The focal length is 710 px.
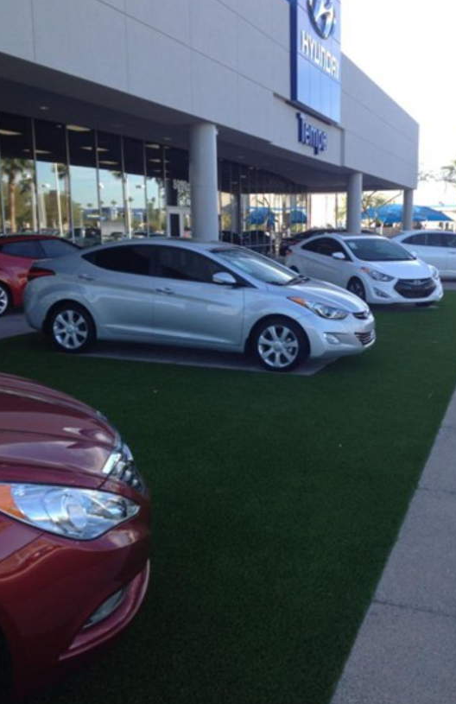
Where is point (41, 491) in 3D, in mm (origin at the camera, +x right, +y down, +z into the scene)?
(-658, 495, 2498)

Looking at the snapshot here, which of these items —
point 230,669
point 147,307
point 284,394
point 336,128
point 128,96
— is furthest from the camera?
point 336,128

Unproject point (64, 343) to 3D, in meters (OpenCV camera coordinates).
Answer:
(-2.18, -0.11, 9.43)

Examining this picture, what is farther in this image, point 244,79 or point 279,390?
point 244,79

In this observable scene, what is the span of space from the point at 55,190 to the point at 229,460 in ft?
52.2

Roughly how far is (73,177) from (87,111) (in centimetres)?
319

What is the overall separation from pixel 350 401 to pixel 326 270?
8861 millimetres

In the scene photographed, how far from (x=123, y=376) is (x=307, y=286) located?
8.50 ft

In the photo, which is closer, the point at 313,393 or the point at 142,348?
the point at 313,393

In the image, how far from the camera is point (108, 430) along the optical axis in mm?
3316

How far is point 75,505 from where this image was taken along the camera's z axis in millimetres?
2567

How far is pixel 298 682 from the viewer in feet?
9.31

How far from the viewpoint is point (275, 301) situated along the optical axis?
8390 millimetres

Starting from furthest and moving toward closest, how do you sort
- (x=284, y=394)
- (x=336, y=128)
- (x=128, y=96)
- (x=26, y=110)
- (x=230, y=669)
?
(x=336, y=128) → (x=26, y=110) → (x=128, y=96) → (x=284, y=394) → (x=230, y=669)

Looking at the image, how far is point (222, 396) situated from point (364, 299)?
26.0ft

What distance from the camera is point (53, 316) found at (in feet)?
30.9

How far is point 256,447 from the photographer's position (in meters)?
5.65

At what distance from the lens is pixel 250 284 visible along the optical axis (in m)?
8.59

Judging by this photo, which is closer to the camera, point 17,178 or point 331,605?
point 331,605

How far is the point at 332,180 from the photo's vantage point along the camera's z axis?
4038 cm

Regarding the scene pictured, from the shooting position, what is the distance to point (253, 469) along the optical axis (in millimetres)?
5149

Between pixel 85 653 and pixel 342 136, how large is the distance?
30813mm

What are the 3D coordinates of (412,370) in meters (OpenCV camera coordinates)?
(2.29, 0.23, 8.74)
